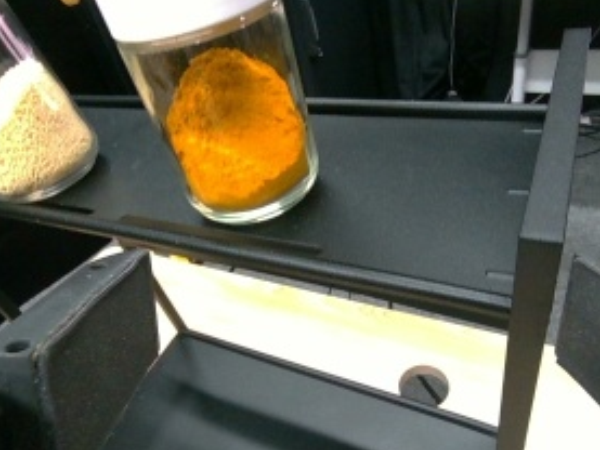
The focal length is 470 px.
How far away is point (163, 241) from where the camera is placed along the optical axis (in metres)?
0.181

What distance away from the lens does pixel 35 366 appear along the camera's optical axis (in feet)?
0.199

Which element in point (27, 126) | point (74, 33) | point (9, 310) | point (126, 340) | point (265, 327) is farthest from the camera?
point (74, 33)

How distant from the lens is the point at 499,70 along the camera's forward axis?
6.341 feet

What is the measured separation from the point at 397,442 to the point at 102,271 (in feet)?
1.188

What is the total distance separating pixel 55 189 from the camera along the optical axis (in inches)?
9.35

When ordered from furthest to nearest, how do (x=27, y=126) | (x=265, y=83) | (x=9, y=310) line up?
(x=9, y=310), (x=27, y=126), (x=265, y=83)

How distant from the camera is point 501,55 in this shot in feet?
6.216

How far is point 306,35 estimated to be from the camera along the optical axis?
170.1 cm

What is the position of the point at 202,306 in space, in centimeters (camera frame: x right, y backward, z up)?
(-11.9, -57.9, -10.0)

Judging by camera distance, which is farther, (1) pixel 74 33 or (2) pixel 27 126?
(1) pixel 74 33

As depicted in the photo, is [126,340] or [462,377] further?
[462,377]

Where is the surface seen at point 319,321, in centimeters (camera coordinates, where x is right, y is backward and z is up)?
(2.2, -52.1, -10.7)

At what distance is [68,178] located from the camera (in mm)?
239

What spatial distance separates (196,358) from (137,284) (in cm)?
43.7

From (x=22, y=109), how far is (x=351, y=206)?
0.515 feet

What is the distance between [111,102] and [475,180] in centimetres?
25.0

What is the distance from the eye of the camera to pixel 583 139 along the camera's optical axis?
6.193 feet

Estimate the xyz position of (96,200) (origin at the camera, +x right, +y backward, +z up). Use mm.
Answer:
(-97, -229, 12)

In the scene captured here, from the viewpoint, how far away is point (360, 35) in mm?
2013

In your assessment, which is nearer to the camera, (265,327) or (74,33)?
(265,327)

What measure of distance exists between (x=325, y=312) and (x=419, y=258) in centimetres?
38.9

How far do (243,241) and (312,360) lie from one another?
0.335 metres
